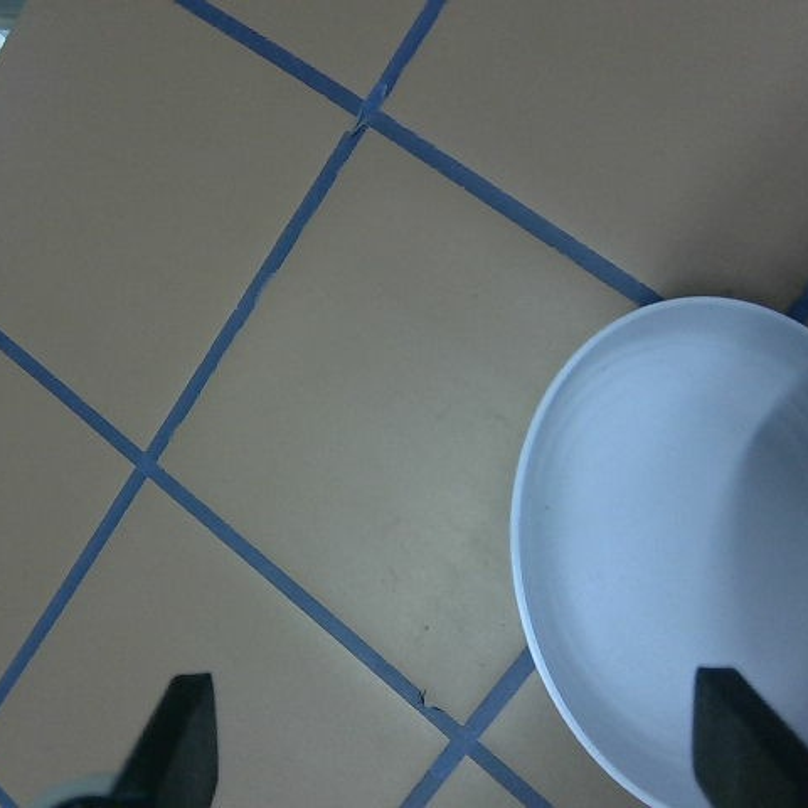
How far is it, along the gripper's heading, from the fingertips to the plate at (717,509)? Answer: Estimated 18.7 centimetres.
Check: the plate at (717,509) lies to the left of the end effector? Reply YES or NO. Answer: NO
